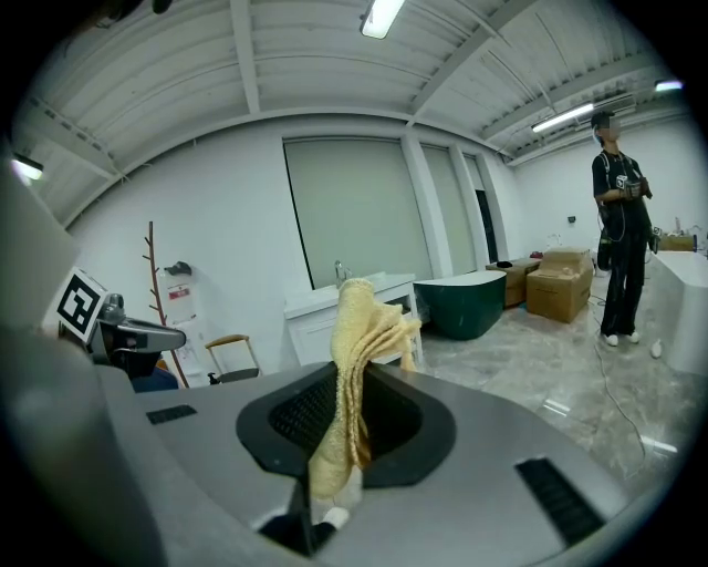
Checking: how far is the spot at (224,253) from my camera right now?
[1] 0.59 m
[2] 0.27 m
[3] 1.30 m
3
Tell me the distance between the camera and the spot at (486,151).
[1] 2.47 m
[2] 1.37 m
1
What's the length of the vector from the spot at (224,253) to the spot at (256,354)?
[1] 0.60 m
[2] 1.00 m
2
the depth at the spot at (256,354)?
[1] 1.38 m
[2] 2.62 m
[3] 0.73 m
1
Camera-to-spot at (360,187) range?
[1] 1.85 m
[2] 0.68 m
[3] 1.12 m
1
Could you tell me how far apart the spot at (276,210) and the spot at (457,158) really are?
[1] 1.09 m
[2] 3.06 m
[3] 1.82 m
2
